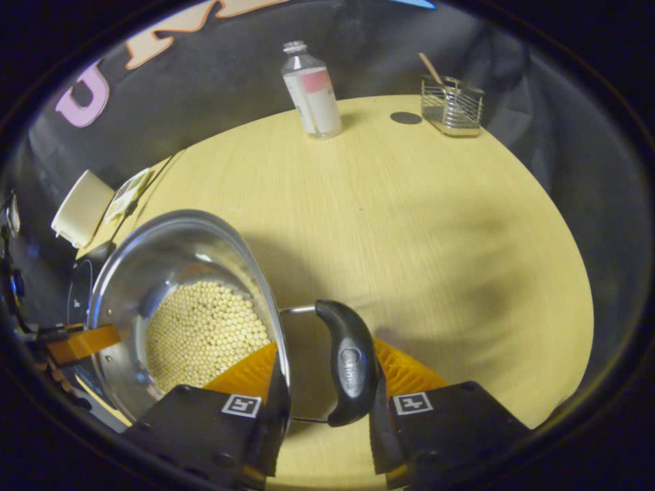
Prompt: Guess how far the surface at (190, 252) is from the lens. [cm] Format: JSON
Response: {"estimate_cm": 19.5}

Prompt: Which one is farther, camera-wise: the surface at (149, 275) or the surface at (425, 328)? Format: JSON
Response: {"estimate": "surface at (149, 275)"}

Prompt: Which is farther from the spot the photo was taken from, the surface at (248, 97) or the surface at (327, 193)? Format: JSON
Response: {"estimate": "surface at (248, 97)"}

Prompt: What's the range from the camera to the surface at (447, 204) (cm)? Format: JSON
Response: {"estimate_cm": 20.3}

Prompt: Determine whether the surface at (423, 222) is located at a distance greater than 35 cm from the camera. Format: JSON
Response: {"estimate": false}

Prompt: Give an estimate of the distance between the surface at (423, 222) and the surface at (447, 204). [cm] Format: JSON
Response: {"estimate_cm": 4.1}

